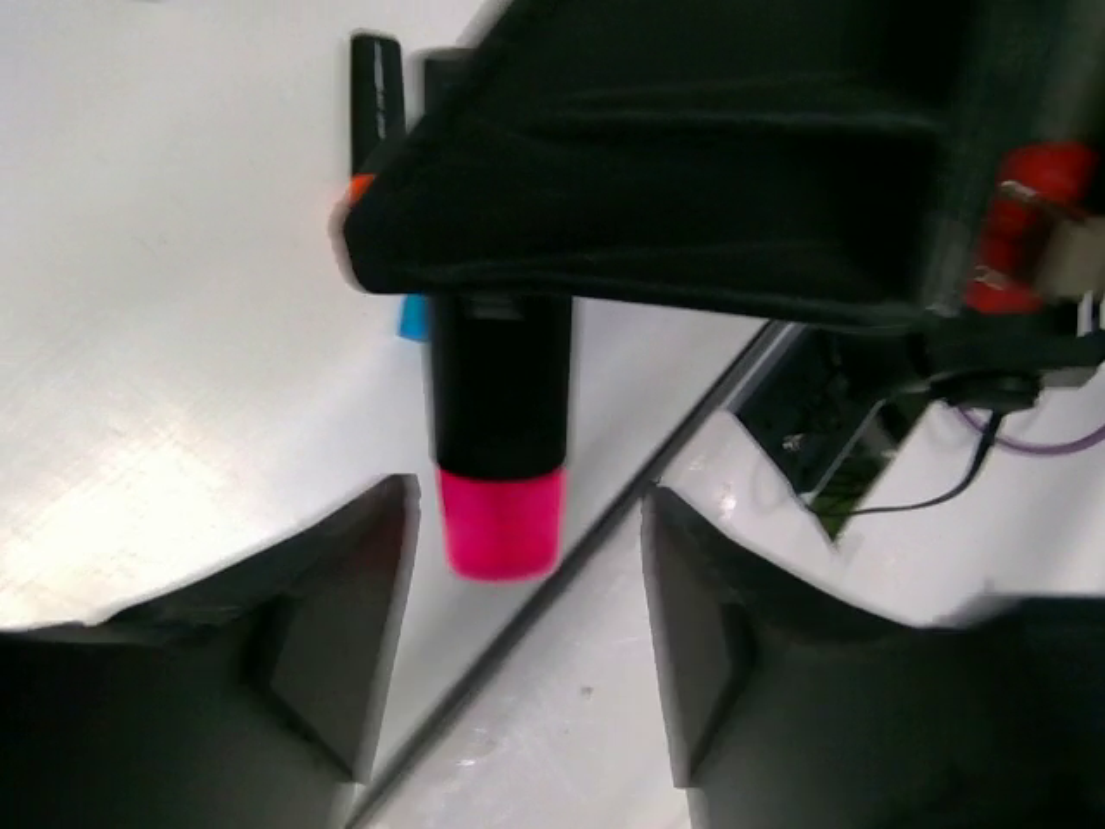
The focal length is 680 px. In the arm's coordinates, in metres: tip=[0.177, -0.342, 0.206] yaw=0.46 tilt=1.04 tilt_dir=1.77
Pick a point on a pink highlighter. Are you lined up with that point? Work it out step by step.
Pink highlighter: at (498, 417)
Spot straight below the gripper: (525, 496)
Gap right in the image ≈ -0.013 m
Gap up in the image ≈ 0.014 m
Image right, in the arm's axes = (cos(yaw), sin(yaw)) = (cos(0.46), sin(0.46)) = (0.896, 0.444)
Image up, in the arm's axes = (-sin(yaw), cos(yaw)) = (-0.444, 0.896)
Move = gap right · image right + gap up · image up = -0.013 · (0.896, 0.444) + 0.014 · (-0.444, 0.896) = (-0.018, 0.007) m
Target = tip + move = (0.177, -0.342) + (-0.018, 0.007) = (0.159, -0.335) m
Distance to move = √((-0.018)² + 0.007²) = 0.019 m
Lined up (within 0.02 m)? 0.019 < 0.02, so yes
